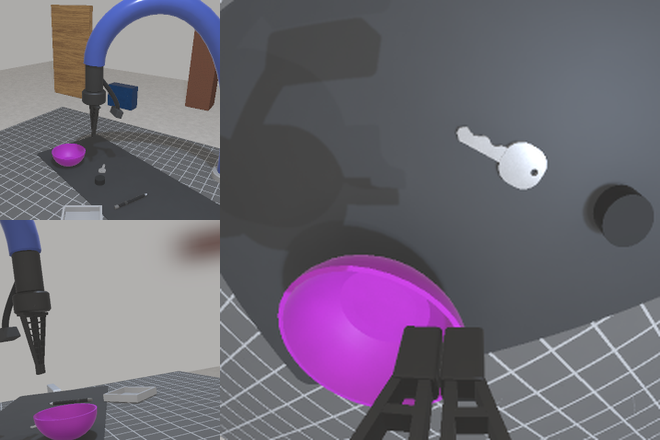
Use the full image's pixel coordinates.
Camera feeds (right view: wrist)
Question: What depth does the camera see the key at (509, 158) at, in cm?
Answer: 17.2 centimetres

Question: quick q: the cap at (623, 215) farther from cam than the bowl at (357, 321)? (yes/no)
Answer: no

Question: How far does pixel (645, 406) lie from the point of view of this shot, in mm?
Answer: 253 millimetres

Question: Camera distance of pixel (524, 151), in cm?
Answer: 17.0 centimetres

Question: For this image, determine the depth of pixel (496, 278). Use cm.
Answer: 20.5 centimetres

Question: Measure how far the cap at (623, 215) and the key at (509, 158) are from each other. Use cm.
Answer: 6.7 centimetres

